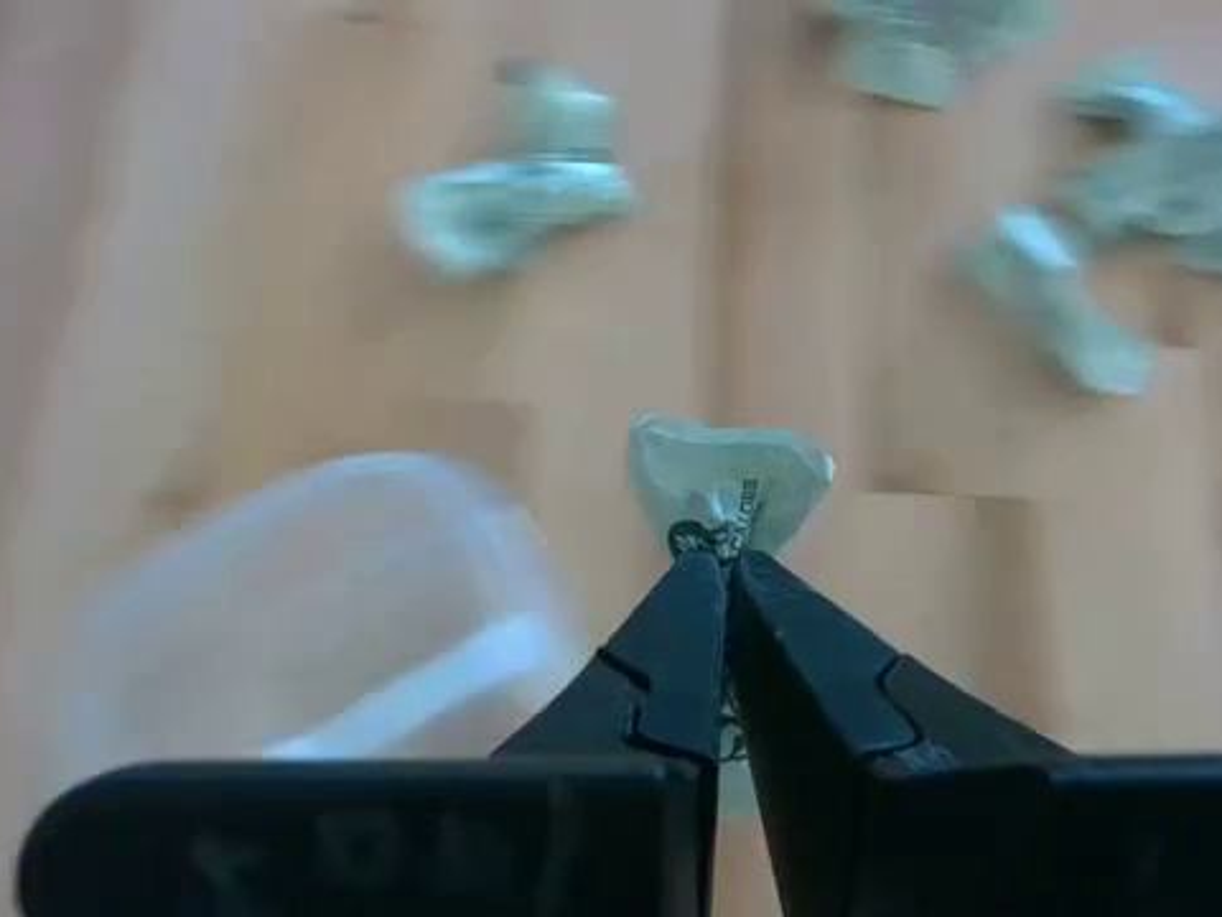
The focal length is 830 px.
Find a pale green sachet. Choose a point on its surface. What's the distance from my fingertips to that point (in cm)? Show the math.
Where the fingertips would meet: at (744, 596), depth ≈ 10.9 cm
Pale green sachet: at (1022, 266), depth ≈ 21.7 cm
Forward = object depth − fingertip depth = 21.7 − 10.9 = 10.8 cm
Right of the fingertips ≈ 8.3 cm
Down from the fingertips ≈ -6.8 cm
Straight-line distance = √(forward² + right² + down²) = √(10.8² + 8.3² + (-6.8)²) = 15.2 cm
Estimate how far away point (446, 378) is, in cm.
22.1
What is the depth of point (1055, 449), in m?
0.21
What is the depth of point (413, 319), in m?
0.23
